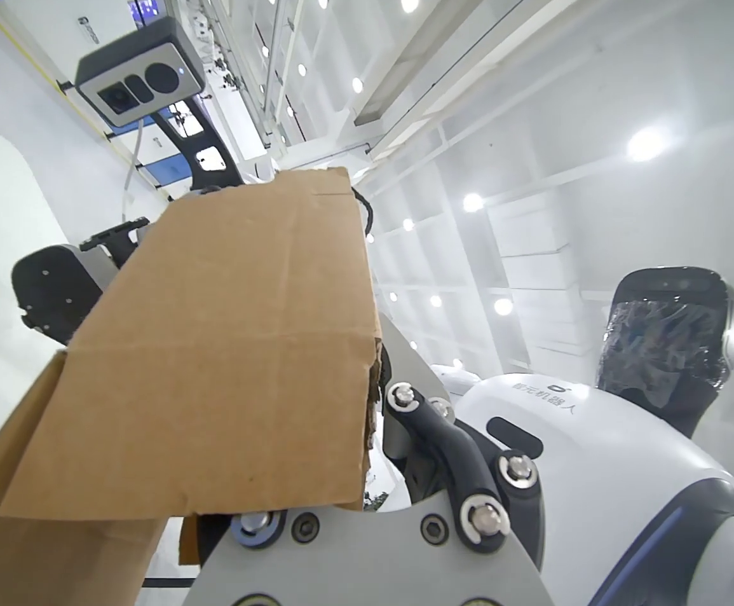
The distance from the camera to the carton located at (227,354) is 6.8 centimeters.
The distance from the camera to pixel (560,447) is 27.3 centimeters.
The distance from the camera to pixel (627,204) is 430.5 centimeters.
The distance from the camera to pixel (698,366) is 35.5 centimeters.
